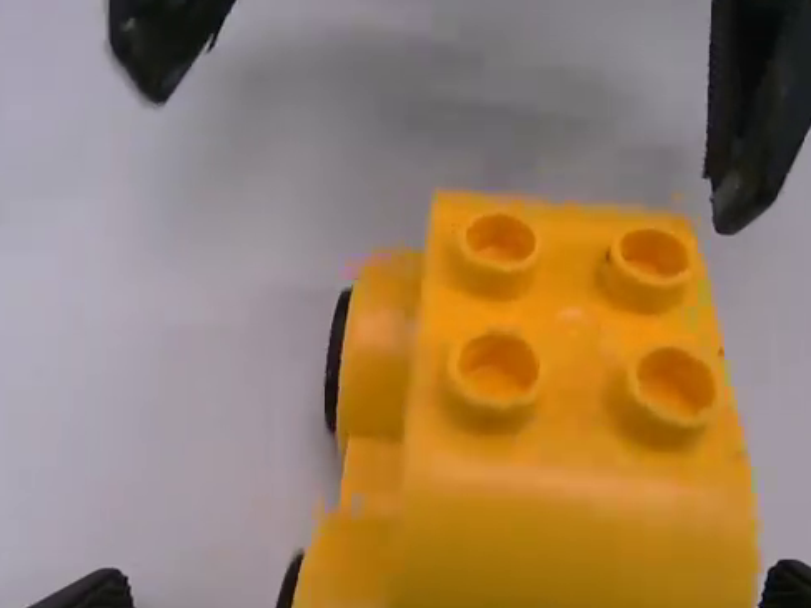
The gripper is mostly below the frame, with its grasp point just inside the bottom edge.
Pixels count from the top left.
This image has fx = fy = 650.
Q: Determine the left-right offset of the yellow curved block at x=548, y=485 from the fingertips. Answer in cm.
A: Right by 1.0 cm
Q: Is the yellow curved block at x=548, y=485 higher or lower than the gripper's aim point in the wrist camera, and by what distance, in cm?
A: Up by 3.4 cm
